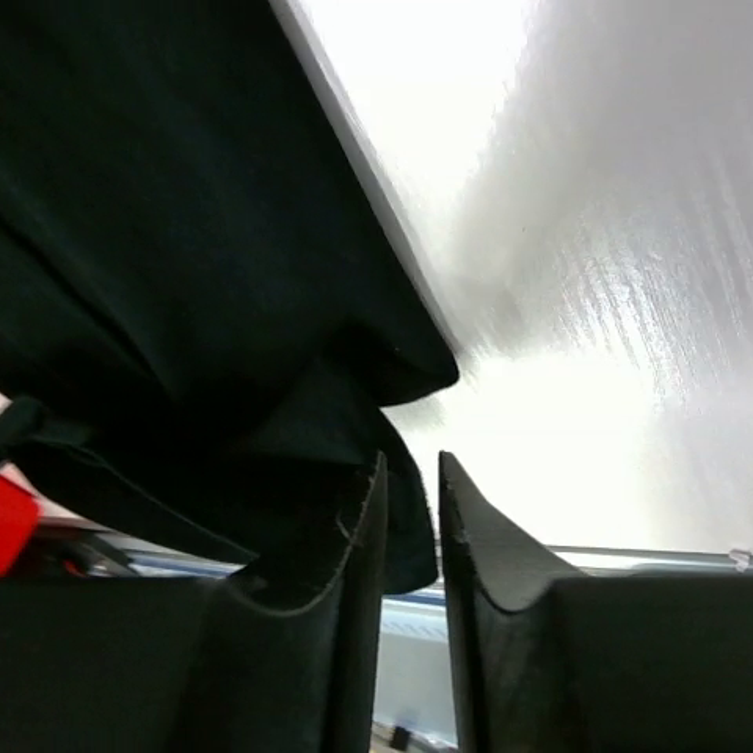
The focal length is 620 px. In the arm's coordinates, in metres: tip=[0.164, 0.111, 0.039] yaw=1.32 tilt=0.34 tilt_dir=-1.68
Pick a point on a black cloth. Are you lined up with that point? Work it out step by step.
Black cloth: pixel (311, 425)
Spot straight below the gripper: (447, 370)
Gap right in the image ~ -0.041 m
Gap up in the image ~ -0.031 m
Image right, in the arm's axes = (cos(yaw), sin(yaw)) = (cos(1.32), sin(1.32)) = (0.248, 0.969)
Image up, in the arm's axes = (-sin(yaw), cos(yaw)) = (-0.969, 0.248)
Move = gap right * image right + gap up * image up = -0.041 * (0.248, 0.969) + (-0.031) * (-0.969, 0.248) = (0.020, -0.047) m
Goal = tip + move = (0.164, 0.111) + (0.020, -0.047) = (0.184, 0.064) m
Distance to move = sqrt(0.020**2 + (-0.047)**2) = 0.051 m
Lined up (within 0.02 m)? 0.051 >= 0.02, so no
